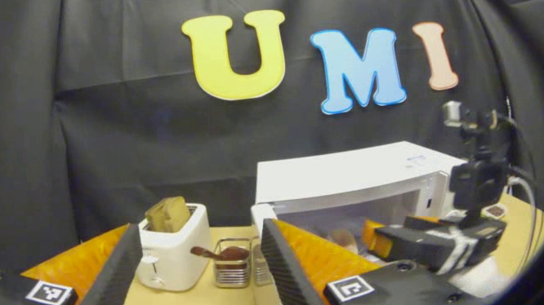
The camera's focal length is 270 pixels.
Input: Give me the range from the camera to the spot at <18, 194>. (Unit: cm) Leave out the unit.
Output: 48.7
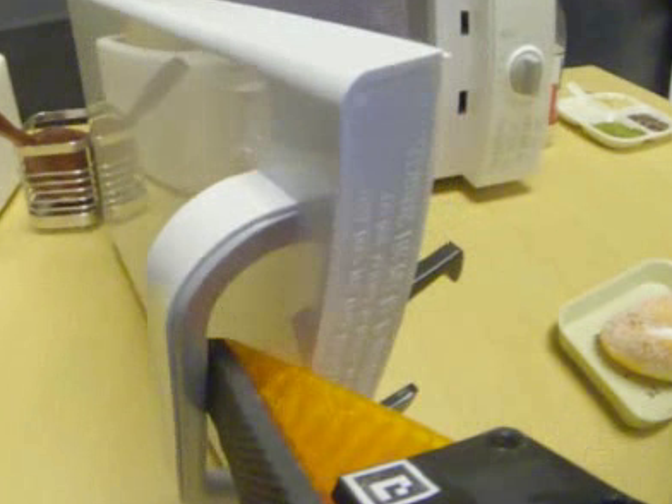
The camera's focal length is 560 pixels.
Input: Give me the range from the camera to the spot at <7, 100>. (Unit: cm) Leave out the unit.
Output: 54.0
